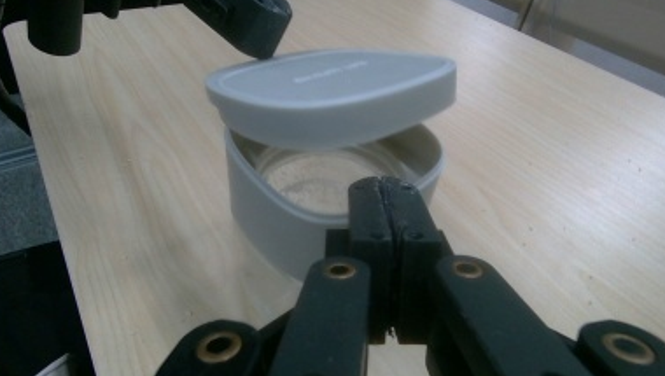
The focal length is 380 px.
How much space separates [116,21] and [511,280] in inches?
19.40

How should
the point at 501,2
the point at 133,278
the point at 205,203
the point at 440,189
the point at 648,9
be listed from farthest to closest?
1. the point at 501,2
2. the point at 648,9
3. the point at 440,189
4. the point at 205,203
5. the point at 133,278

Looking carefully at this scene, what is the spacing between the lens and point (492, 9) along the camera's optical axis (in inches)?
67.18

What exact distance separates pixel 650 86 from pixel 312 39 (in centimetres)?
145.6

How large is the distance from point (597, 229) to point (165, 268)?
0.952 ft

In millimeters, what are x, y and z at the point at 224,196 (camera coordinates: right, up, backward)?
(-73, -6, -262)

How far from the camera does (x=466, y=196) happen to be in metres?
0.281

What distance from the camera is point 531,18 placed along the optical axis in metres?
1.583

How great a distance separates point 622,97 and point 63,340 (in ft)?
1.917

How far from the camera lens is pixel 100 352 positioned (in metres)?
0.183

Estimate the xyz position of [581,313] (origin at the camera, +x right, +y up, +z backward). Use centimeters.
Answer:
(14.5, -7.3, -21.6)

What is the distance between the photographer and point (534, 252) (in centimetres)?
24.7

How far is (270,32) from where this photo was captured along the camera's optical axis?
0.512 ft

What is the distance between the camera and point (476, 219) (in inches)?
10.43

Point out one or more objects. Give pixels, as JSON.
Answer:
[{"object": "half-lifted lid", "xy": [333, 95]}, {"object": "container", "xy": [275, 212]}]

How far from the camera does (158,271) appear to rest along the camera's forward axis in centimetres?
21.6

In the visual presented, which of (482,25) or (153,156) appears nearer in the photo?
(153,156)

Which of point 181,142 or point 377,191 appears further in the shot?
point 181,142
